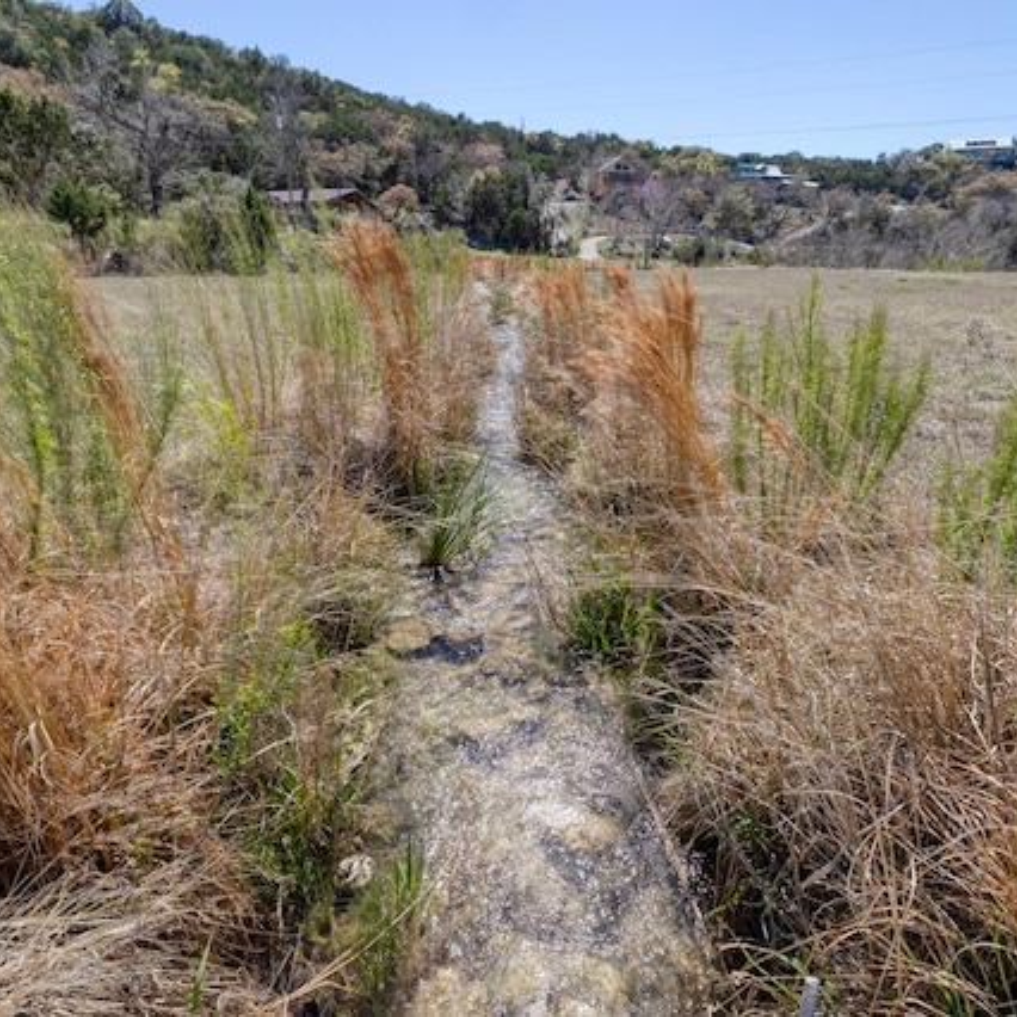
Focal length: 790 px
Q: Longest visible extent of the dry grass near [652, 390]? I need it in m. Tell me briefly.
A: Roughly 1.08 metres at its longest.
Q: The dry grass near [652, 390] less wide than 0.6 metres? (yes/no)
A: Yes
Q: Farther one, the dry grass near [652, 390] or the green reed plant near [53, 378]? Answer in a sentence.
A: The dry grass is more distant.
